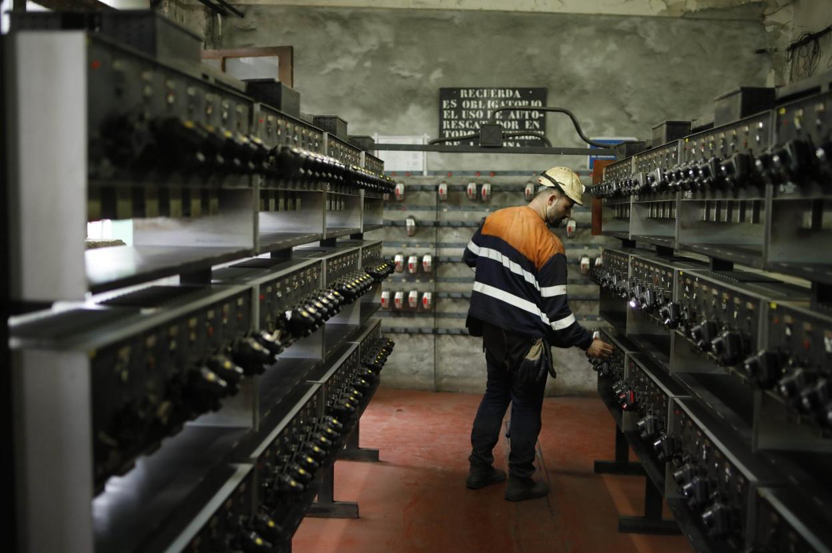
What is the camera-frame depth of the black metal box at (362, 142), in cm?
633.2
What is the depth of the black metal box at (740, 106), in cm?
339.6
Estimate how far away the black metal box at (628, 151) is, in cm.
596.5
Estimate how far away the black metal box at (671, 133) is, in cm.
496.9
